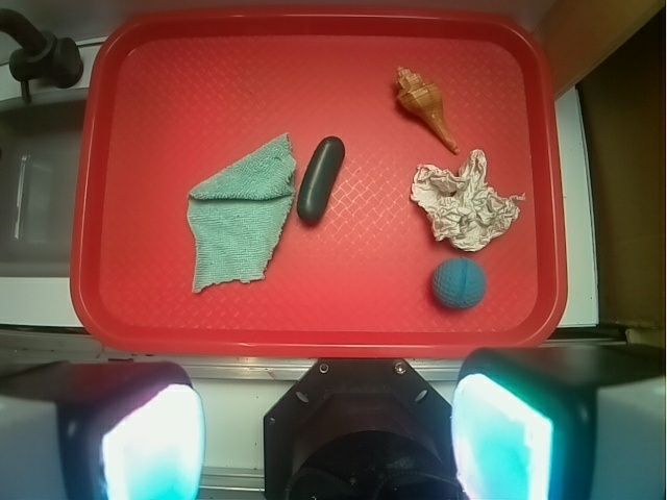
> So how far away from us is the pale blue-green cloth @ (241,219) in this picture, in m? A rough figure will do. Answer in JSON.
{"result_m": 0.27}
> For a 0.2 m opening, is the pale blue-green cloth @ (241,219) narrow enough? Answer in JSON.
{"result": true}
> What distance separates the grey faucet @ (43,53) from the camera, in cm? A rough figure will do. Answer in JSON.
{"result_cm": 26}
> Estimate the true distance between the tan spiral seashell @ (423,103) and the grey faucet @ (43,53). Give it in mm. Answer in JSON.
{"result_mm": 317}
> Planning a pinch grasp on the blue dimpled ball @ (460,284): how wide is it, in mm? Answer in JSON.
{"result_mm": 38}
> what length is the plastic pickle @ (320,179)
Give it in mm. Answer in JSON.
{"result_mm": 69}
